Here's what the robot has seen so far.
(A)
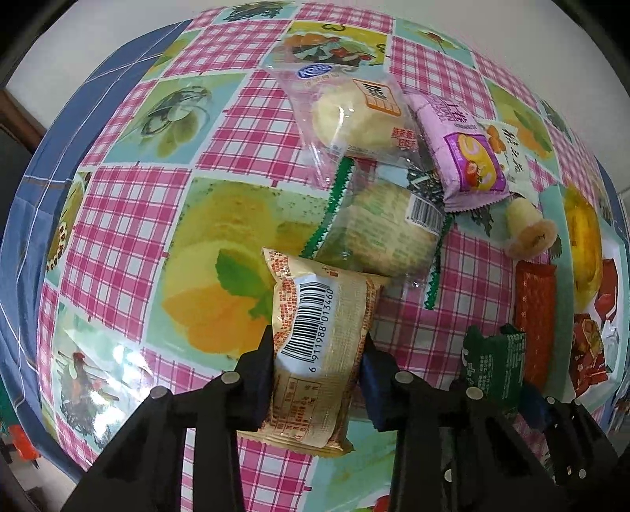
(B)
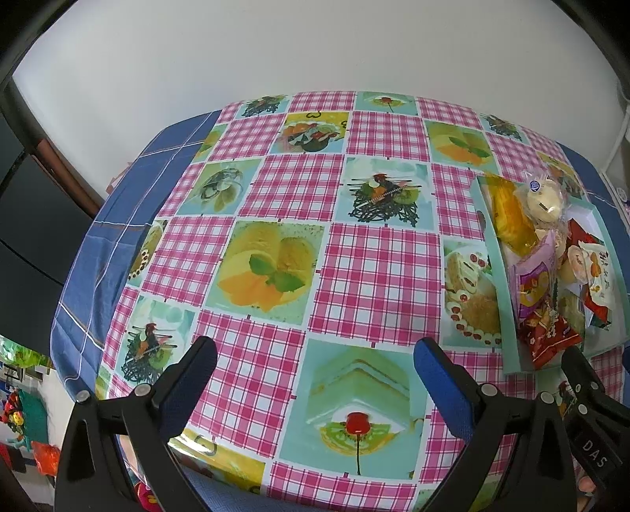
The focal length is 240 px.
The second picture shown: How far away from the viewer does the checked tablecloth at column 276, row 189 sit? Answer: 0.314 metres.
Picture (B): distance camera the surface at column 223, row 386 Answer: 0.204 metres.
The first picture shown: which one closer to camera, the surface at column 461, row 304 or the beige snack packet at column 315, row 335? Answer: The beige snack packet at column 315, row 335.
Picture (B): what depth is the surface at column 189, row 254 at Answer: 0.291 metres.
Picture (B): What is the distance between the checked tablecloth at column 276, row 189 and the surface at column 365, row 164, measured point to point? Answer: 0.129 metres.
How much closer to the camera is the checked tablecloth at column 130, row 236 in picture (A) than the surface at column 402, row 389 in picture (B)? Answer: 0.044 metres.
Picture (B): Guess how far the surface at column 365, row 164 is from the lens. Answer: 0.307 metres.
